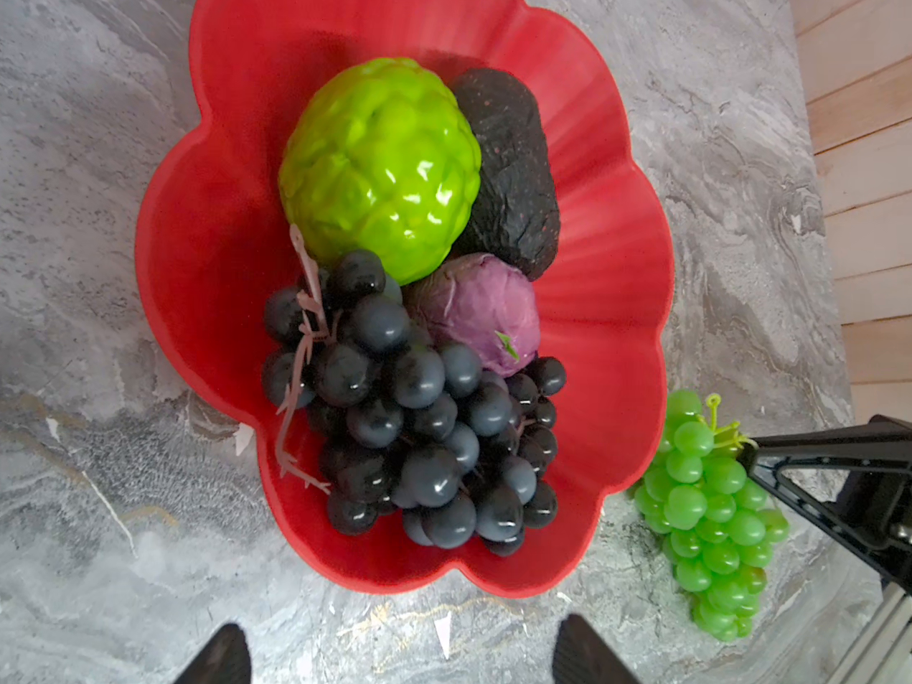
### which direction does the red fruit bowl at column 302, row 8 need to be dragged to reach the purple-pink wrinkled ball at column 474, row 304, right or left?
right

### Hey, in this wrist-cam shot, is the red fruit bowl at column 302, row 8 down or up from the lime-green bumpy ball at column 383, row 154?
up

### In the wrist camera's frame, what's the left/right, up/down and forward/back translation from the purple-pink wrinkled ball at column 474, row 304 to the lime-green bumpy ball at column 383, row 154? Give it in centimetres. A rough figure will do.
left 3, up 4, back 4

